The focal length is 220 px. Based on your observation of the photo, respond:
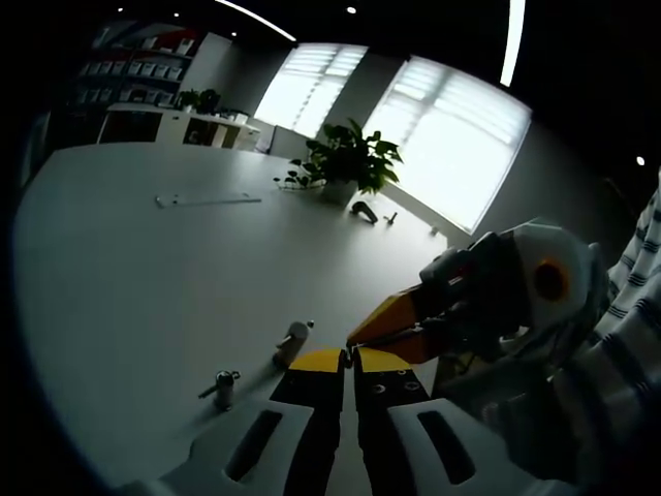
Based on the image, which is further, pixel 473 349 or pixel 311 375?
pixel 473 349

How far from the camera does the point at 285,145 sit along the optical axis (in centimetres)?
155.3

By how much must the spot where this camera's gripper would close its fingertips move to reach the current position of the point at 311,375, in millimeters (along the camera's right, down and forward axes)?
(-18, -6, -33)

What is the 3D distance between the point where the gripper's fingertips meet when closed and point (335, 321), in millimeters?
212

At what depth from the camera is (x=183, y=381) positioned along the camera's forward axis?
5.38 inches

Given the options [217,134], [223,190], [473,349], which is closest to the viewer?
[473,349]

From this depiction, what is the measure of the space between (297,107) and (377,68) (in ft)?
4.756

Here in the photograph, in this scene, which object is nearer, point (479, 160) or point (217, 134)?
point (479, 160)

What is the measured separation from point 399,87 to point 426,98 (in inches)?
15.55

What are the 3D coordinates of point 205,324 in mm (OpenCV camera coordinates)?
(-160, 82, 203)

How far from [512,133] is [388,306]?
9.089 feet

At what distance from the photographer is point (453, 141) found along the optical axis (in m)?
2.027

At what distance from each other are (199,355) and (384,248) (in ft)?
2.066

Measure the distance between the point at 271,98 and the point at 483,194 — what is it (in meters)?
3.835

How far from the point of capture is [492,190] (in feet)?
6.358

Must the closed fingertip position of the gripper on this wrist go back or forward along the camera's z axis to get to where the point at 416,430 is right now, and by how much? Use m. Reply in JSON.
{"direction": "back", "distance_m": 0.071}

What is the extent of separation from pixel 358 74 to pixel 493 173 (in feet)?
7.115

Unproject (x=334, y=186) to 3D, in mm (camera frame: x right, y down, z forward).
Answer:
(-46, -273, 870)

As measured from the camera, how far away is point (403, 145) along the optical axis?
91.02 inches

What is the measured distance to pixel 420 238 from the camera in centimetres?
116.1

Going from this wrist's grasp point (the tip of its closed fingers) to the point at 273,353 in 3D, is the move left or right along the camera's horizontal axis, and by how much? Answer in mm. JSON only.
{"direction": "left", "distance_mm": 86}

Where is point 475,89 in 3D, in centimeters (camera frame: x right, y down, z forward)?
(154.8, -194.9, 171.0)

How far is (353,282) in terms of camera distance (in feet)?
1.459

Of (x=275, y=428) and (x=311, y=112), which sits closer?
(x=275, y=428)

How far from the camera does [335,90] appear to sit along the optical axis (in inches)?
102.72

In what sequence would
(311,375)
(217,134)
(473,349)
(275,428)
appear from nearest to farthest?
(275,428) < (311,375) < (473,349) < (217,134)

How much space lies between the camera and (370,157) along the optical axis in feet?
2.747
